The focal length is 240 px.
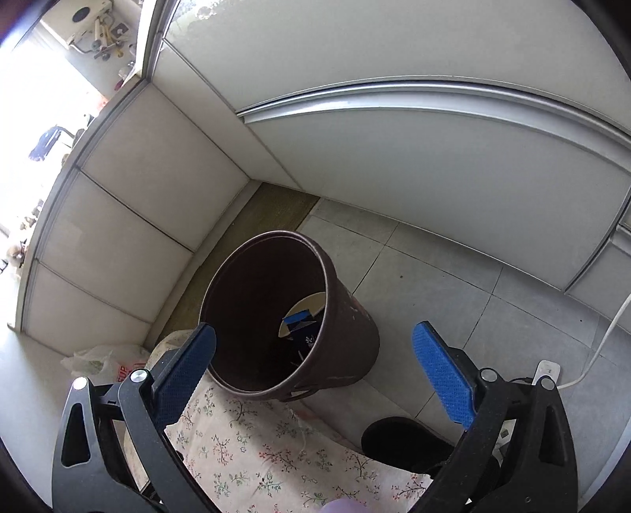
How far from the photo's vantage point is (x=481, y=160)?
221 millimetres

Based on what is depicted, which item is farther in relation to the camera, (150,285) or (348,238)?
(150,285)

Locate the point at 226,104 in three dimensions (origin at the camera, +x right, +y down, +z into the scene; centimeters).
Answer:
(-22.1, -37.8, 48.7)

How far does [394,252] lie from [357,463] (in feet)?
1.559

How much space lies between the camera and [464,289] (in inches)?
17.73

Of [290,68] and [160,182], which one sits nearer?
[290,68]

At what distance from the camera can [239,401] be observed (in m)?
0.343

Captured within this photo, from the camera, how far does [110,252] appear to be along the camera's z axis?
0.693 meters

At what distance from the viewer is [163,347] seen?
48.4cm

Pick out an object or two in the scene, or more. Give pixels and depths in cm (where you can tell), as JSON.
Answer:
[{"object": "dark shoe", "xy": [398, 438], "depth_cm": 32.8}, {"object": "power strip", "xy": [548, 371]}]

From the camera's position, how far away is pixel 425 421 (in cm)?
36.2

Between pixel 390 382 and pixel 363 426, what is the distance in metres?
0.112

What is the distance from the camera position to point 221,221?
39.43 inches

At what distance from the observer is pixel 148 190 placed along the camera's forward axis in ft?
2.397

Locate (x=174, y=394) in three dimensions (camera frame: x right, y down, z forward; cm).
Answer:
(-5.0, 4.8, 6.5)

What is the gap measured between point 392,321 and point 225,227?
0.821 metres

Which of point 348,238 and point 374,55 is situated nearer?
point 374,55

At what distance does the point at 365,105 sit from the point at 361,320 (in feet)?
1.077
